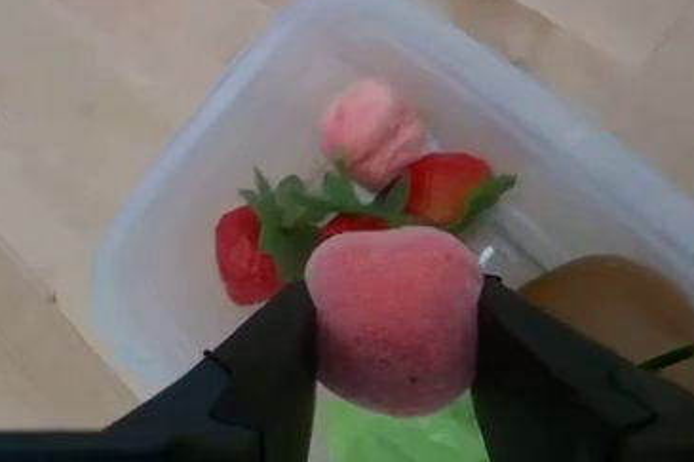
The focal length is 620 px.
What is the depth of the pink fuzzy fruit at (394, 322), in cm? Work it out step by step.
Real size ≈ 2.9 cm
Opposite edges: (394, 231), (394, 415)
Size in the image = 415 − 231 = 184 px
Distance from the camera = focal length × real size ÷ size in the image = 620 × 2.9 ÷ 184 = 9.8 cm
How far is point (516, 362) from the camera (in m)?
0.080
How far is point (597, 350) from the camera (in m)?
0.075
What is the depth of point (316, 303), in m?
0.093
